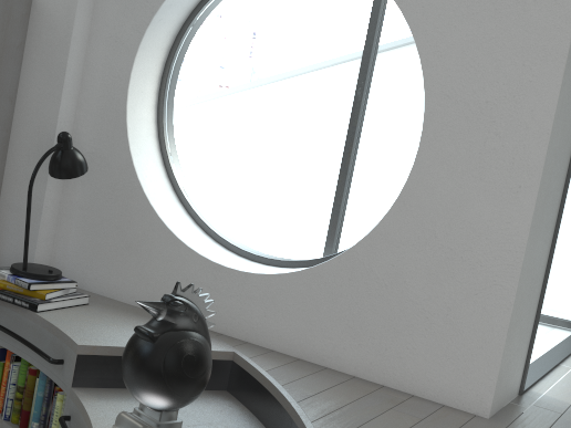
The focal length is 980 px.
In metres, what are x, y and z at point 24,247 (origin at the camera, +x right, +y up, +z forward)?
(-1.15, -0.15, 4.29)

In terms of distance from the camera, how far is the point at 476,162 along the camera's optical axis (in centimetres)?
391

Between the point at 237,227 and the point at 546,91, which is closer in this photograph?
the point at 546,91

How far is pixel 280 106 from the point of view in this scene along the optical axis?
2473cm

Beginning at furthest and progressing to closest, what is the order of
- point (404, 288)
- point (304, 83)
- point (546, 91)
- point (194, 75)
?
point (194, 75) > point (304, 83) > point (404, 288) > point (546, 91)

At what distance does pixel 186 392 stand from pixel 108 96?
1.83 m

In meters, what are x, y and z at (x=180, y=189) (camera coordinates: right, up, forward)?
(-0.52, 0.12, 4.82)

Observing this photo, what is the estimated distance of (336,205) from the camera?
2202cm

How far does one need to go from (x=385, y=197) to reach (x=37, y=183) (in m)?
37.0

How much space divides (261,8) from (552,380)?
1252 inches

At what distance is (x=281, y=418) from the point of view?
3.67 meters

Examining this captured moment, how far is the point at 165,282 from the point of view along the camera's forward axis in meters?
4.56

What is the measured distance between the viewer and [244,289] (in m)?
4.37

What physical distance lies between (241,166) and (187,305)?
2151 cm

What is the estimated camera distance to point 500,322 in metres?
3.88

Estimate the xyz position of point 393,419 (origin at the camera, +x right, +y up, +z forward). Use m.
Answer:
(0.40, -0.76, 3.65)

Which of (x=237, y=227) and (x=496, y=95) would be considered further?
(x=237, y=227)

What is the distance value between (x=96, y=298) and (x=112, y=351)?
0.80 metres

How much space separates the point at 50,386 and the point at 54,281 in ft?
1.61

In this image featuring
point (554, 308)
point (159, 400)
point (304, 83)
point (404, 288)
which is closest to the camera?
point (159, 400)

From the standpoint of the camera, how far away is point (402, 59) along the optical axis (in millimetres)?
41050

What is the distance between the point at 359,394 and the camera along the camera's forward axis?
389 centimetres

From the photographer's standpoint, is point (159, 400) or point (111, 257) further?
point (111, 257)
